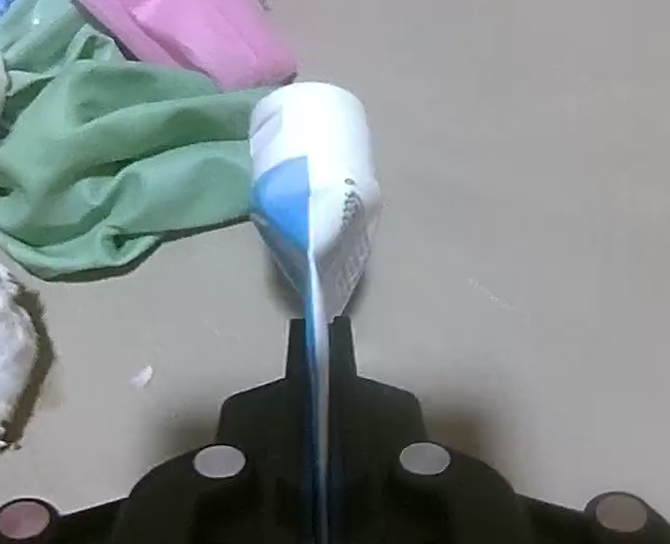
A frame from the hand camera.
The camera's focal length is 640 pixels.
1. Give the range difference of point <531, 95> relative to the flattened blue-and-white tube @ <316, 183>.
0.085 m
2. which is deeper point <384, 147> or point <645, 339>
point <384, 147>
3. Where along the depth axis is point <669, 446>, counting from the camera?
0.144 m
